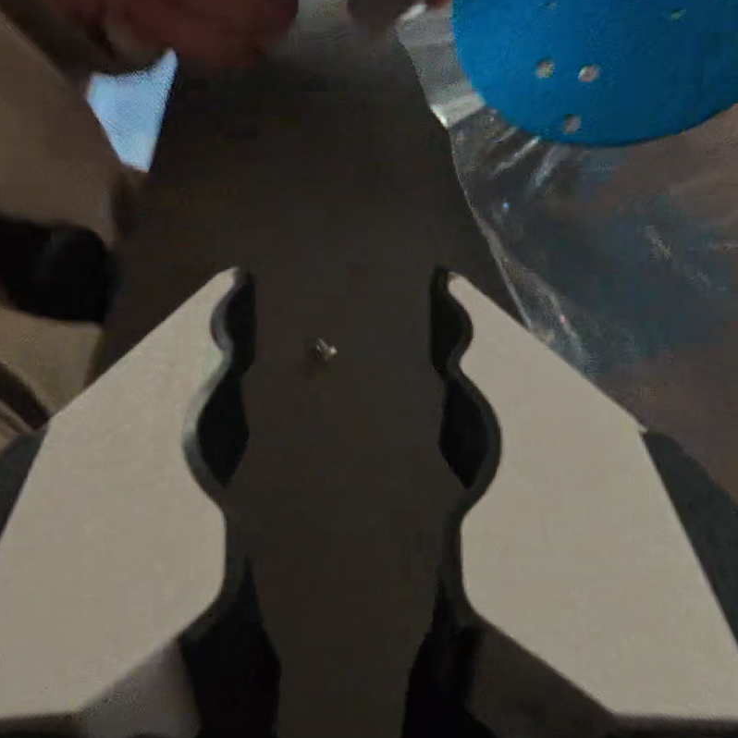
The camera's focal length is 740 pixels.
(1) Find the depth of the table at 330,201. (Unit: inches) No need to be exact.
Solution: about 9 in
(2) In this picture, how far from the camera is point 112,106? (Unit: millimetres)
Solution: about 293 mm
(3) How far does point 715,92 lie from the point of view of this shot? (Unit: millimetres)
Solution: about 149 mm
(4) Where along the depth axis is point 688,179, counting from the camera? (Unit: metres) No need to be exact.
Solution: about 0.20 m
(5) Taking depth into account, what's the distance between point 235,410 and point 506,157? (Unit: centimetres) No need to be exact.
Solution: about 14 cm
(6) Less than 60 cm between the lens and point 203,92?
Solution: yes
